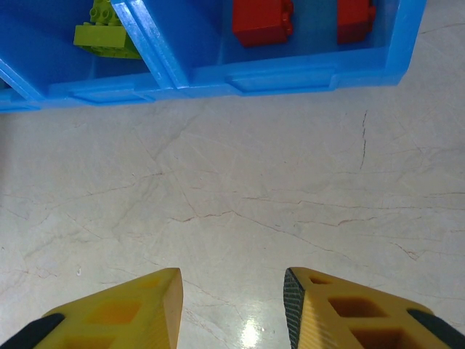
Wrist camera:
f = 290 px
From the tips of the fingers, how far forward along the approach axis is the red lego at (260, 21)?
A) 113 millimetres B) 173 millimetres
B
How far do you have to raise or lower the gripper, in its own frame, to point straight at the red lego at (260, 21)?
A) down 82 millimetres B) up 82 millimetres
B
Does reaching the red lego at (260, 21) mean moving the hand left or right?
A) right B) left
A
